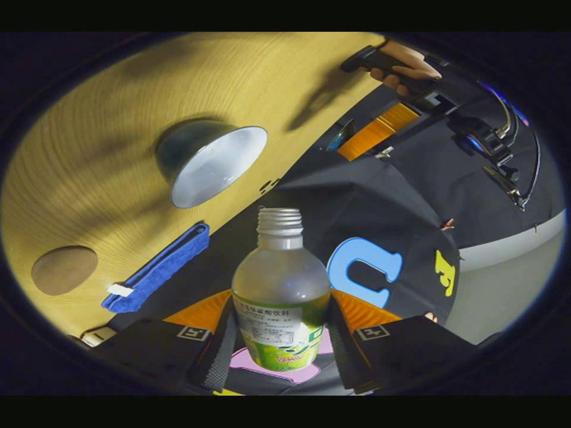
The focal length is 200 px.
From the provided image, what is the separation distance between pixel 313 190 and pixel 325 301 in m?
0.550

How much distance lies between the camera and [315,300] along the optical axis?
9.4 centimetres

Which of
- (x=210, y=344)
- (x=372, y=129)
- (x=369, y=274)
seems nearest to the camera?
(x=210, y=344)

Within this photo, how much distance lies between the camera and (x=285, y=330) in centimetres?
9.1

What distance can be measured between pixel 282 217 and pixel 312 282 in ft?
0.144

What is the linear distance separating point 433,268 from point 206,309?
0.983 m

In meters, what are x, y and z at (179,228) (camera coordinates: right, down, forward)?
(-0.170, 0.026, 0.269)

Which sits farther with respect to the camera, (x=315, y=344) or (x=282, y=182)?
(x=282, y=182)

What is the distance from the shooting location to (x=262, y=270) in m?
0.097

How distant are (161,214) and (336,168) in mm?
581

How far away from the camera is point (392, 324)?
0.069 metres

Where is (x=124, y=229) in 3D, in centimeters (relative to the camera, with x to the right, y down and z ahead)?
(-16.0, 1.6, 13.5)

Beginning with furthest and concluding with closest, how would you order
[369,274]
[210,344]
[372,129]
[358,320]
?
[369,274] → [372,129] → [358,320] → [210,344]

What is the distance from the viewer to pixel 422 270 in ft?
2.118

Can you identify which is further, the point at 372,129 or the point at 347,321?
the point at 372,129

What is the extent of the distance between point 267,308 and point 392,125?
6.59 inches

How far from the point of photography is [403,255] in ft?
2.136

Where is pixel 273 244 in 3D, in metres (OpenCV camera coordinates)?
(-0.006, 0.019, 0.103)

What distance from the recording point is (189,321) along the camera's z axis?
0.080 m

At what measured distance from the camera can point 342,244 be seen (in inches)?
23.75

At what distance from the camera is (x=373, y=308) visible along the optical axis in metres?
0.092

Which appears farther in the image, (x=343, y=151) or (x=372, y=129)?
(x=343, y=151)

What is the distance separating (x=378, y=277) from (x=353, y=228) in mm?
227
